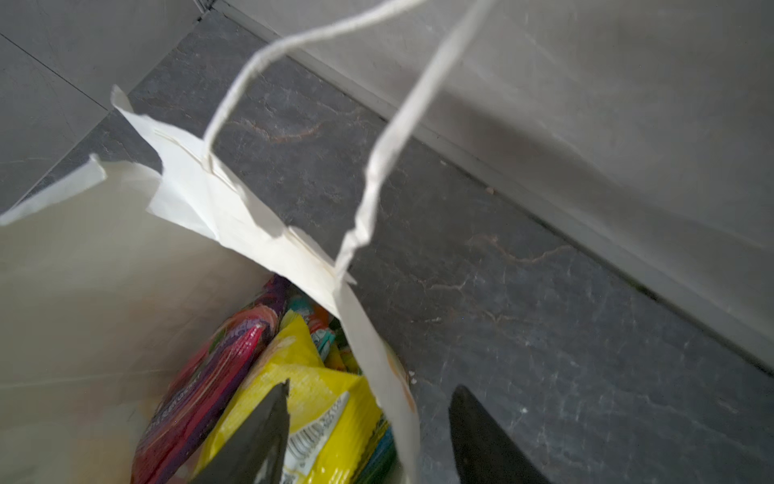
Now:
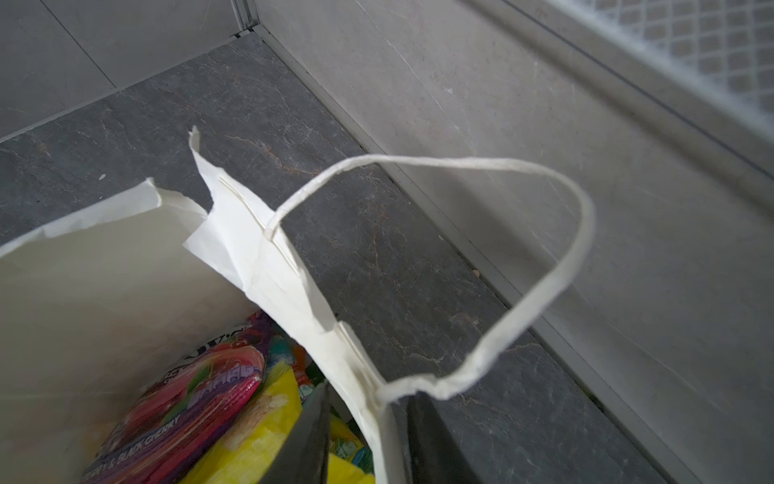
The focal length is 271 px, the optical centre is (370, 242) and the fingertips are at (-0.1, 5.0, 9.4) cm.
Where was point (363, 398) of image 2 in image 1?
[329, 290]
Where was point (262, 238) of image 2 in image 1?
[204, 173]
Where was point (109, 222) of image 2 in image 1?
[58, 202]
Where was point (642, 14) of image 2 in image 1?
out of view
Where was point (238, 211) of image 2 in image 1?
[179, 156]
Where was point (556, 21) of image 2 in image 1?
out of view
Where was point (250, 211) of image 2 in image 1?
[186, 150]
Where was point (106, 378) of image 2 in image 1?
[148, 358]
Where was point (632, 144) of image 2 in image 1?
out of view
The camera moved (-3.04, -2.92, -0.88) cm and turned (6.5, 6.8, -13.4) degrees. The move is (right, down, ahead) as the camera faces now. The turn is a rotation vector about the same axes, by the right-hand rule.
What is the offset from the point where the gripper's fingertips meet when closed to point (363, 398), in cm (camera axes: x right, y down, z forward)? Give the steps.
Match in image 1: (329, 290)
Lens distortion: small
Without the rotation = (329, 290) rotated by (-6.5, -6.8, 13.4) degrees = (280, 309)
Shift in y = 309 - 398 = -89 px
Pixels from centre = 309 - 242 = 67 px
Depth = (focal length * move down - pixels from centre * move ahead) / shift = (271 * (-2.92) - 67 * (-0.88)) / (-89) = (-791.32 - (-58.96)) / (-89) = -732.36 / (-89) = 8.2 cm
Right of the camera ≈ -0.2 cm
Down from the camera ≈ 4.4 cm
From the fingertips = (right, down, depth) - fingertips = (-0.2, 4.4, 8.2) - (-0.1, 5.0, 9.4) = (-0.1, -0.6, -1.2) cm
Between the fingers? maybe
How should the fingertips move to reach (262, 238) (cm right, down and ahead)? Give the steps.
Match in image 1: (204, 173)
Lens distortion: small
Without the rotation = (204, 173) rotated by (-6.5, -6.8, 13.4) degrees = (181, 159)
Shift in x = 181 - 262 = -81 px
Pixels from centre = 181 - 370 = -189 px
Depth = (focal length * move right - pixels from centre * move ahead) / shift = (271 * (-3.04) - (-189) * (-0.88)) / (-81) = (-823.84 - 166.32) / (-81) = -990.16 / (-81) = 12.2 cm
Right of the camera = (x - centre x) * depth / focal length = (262 - 370) * 12.2 / 271 = -4.9 cm
Down from the camera = (y - centre y) * depth / focal length = (238 - 242) * 12.2 / 271 = -0.2 cm
From the fingertips = (right, down, depth) - fingertips = (-4.9, -0.2, 12.2) - (-0.1, 5.0, 9.4) = (-4.8, -5.2, 2.8) cm
Between the fingers? no
